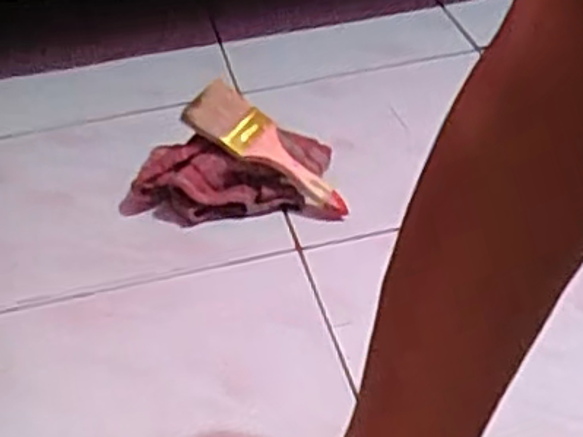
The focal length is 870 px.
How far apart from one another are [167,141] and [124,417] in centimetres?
36.4

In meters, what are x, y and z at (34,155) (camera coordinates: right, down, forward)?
(-0.291, -0.071, 0.984)

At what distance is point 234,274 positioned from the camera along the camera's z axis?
0.80 metres

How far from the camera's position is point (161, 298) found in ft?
2.57

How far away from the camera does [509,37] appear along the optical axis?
1.150 feet

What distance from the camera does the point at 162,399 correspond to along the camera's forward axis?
26.79 inches

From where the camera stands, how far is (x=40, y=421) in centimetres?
66.8

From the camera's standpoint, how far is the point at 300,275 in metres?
0.78

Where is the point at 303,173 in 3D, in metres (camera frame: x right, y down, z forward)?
(0.011, -0.044, 0.851)

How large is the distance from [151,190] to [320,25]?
0.43 meters

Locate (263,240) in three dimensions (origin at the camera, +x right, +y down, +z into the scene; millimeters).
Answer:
(-27, 21, 835)

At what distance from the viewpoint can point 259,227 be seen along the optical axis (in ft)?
2.78

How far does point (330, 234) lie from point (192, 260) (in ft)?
0.44

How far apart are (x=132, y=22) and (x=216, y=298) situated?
19.83 inches

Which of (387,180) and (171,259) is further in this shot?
(387,180)

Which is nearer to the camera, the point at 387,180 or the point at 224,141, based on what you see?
the point at 224,141

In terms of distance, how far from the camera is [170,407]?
0.67m

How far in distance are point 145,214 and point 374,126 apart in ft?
0.98

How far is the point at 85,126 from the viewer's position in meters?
1.04

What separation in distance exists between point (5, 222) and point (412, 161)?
1.440 ft
